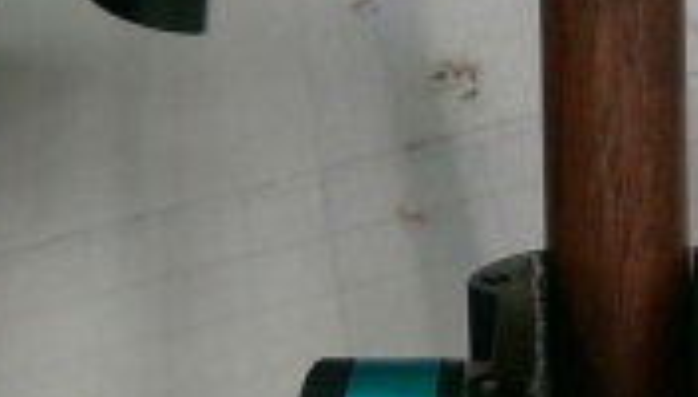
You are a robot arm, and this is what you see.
Tell me which of the wooden handle at <612, 117> and the surface at <386, 244> sits nearer to the lens. Format: JSON -> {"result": "wooden handle at <612, 117>"}
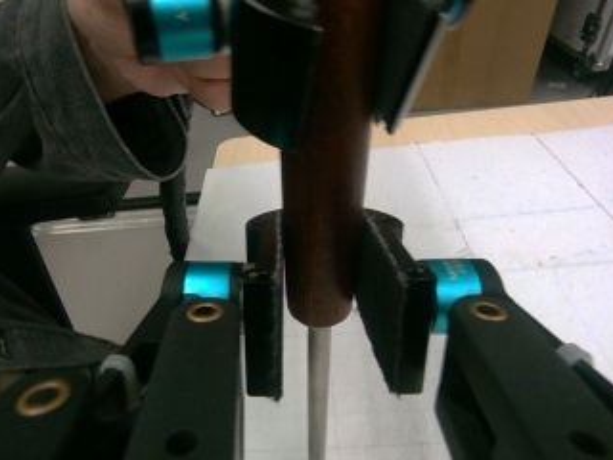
Tell me which of the surface at <462, 31> and the surface at <251, 200> sits nearer to the lens. Format: JSON -> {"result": "surface at <251, 200>"}
